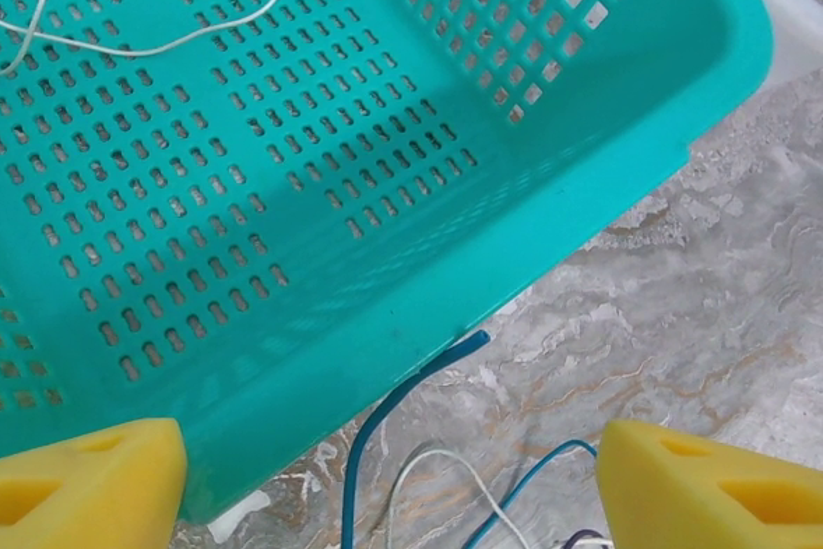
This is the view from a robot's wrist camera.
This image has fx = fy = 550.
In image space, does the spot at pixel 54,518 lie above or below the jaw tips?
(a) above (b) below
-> b
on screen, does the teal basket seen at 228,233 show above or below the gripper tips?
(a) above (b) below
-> a
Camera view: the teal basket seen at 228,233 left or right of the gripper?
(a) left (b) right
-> a
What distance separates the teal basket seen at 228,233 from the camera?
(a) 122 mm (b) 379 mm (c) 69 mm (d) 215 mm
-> d
